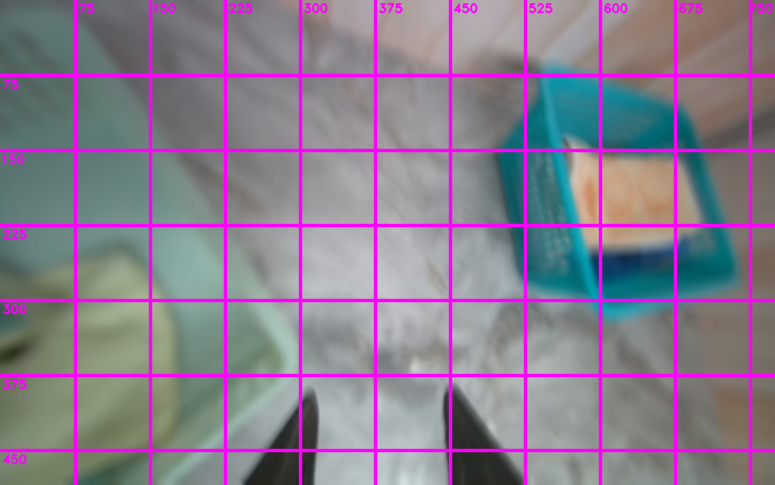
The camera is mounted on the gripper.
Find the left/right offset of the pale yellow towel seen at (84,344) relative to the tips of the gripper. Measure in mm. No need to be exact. left 185 millimeters
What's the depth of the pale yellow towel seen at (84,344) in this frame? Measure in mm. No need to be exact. 171 millimeters
